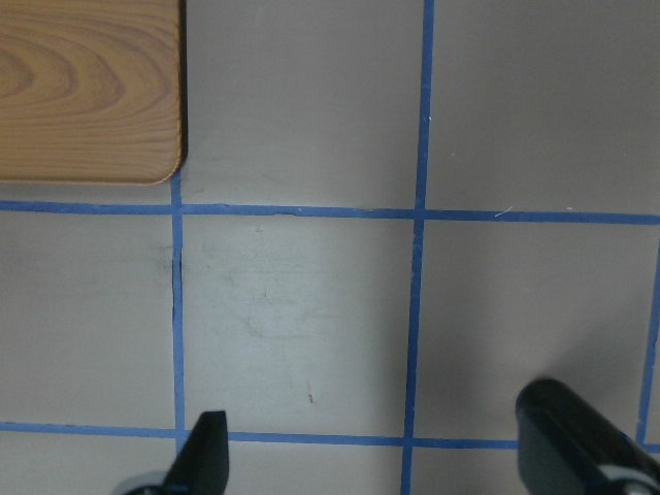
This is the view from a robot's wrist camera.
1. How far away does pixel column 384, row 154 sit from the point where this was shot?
18 in
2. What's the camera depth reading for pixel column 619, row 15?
17 in
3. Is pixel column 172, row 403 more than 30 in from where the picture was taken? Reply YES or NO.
NO
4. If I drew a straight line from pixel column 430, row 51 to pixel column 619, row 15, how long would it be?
7 in
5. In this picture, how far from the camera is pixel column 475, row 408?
19 in
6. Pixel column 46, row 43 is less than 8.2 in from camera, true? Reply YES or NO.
NO
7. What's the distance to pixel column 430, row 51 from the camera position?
18 in
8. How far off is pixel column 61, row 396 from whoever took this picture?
20 in
